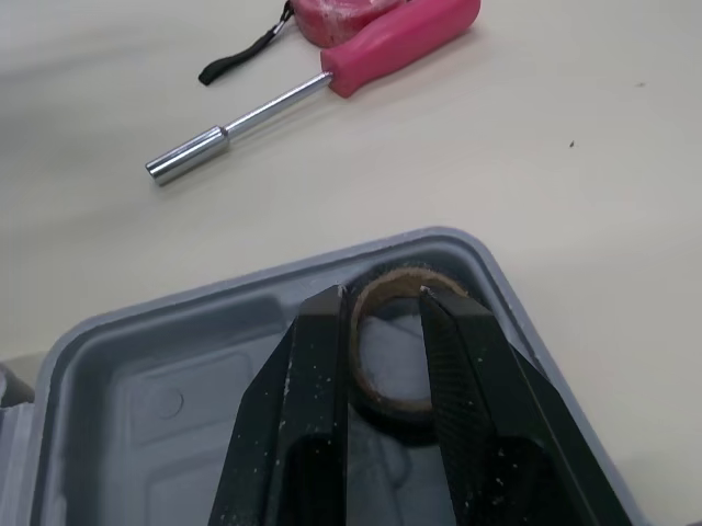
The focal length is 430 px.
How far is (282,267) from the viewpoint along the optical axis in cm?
11.6

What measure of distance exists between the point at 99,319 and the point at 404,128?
0.420 ft

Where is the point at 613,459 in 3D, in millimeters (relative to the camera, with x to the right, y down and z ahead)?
(62, 46, 101)

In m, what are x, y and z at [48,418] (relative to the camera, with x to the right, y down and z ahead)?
(-0.072, 0.036, 0.100)

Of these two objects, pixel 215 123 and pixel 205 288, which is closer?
pixel 205 288

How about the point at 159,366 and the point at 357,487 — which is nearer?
the point at 357,487

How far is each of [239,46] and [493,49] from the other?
126 mm

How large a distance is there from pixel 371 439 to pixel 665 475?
69 mm

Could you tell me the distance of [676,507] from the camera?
0.311 ft

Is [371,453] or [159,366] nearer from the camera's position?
[371,453]

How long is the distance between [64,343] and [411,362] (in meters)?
0.088

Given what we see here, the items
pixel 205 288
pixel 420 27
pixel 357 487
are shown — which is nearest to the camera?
pixel 357 487

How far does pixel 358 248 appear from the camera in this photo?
118 mm

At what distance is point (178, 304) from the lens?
0.370ft

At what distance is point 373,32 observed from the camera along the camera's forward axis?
0.593 ft

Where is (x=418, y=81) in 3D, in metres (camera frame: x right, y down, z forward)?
(0.029, -0.082, 0.190)

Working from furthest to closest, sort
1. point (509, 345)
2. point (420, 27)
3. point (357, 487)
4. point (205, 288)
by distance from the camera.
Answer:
point (420, 27) → point (205, 288) → point (357, 487) → point (509, 345)

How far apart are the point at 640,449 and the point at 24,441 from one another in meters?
0.145

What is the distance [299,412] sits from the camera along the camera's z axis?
0.061 meters

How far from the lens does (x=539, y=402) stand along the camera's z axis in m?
0.063

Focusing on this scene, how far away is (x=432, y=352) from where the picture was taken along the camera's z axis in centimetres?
9.2

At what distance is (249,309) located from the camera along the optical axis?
117 mm

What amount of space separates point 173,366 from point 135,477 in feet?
0.092
